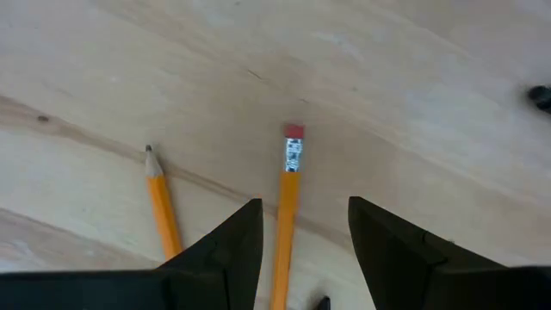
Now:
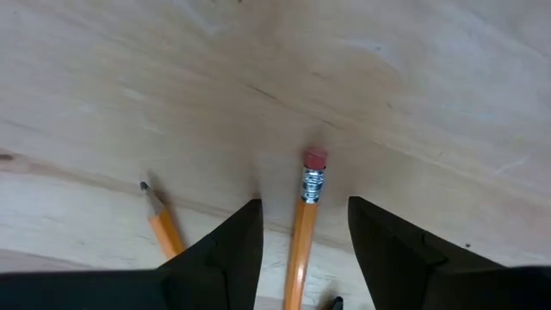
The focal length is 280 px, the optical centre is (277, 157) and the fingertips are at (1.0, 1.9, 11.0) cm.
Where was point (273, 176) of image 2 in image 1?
[258, 149]
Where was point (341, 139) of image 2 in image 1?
[316, 116]
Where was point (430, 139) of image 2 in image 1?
[392, 119]
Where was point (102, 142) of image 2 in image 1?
[124, 109]
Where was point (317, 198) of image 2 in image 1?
[296, 168]
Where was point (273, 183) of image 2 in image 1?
[258, 156]
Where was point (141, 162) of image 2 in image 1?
[150, 130]
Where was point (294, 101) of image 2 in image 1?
[278, 80]
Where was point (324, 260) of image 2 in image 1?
[308, 250]
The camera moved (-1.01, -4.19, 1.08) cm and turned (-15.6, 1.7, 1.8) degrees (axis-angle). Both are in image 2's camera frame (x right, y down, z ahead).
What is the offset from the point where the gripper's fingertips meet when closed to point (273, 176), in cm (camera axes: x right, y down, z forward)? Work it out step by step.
Same point in image 1: (258, 149)
Lens distortion: small
Without the rotation = (258, 149) rotated by (15.6, -1.7, -1.8) degrees = (247, 71)
Shift in y = 71 - 176 = -105 px
Pixels from centre = 71 - 157 = -86 px
Depth = (focal length × move down - pixels from centre × move ahead) / shift = (280 × (-4.19) - (-86) × 1.08) / (-105) = (-1173.2 - (-92.88)) / (-105) = -1080.32 / (-105) = 10.3 cm
Right of the camera = (x - centre x) × depth / focal length = (273 - 277) × 10.3 / 280 = -0.1 cm
Down from the camera = (y - centre y) × depth / focal length = (176 - 157) × 10.3 / 280 = 0.7 cm
From the fingertips = (right, down, depth) - fingertips = (-0.1, 0.7, 10.3) - (1.0, 1.9, 11.0) = (-1.1, -1.2, -0.7) cm
Is that point where the fingertips would close? maybe
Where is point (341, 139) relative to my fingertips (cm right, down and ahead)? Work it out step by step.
Same point in image 1: (316, 116)
Lens distortion: small
Without the rotation = (316, 116) rotated by (15.6, -1.7, -1.8) degrees = (308, 32)
Shift in y = 32 - 139 = -107 px
Pixels from centre = 32 - 157 = -125 px
Depth = (focal length × move down - pixels from centre × move ahead) / shift = (280 × (-4.19) - (-125) × 1.08) / (-107) = (-1173.2 - (-135)) / (-107) = -1038.2 / (-107) = 9.7 cm
Right of the camera = (x - centre x) × depth / focal length = (341 - 277) × 9.7 / 280 = 2.2 cm
Down from the camera = (y - centre y) × depth / focal length = (139 - 157) × 9.7 / 280 = -0.6 cm
From the fingertips = (right, down, depth) - fingertips = (2.2, -0.6, 9.7) - (1.0, 1.9, 11.0) = (1.2, -2.5, -1.3) cm
Is that point where the fingertips would close? no
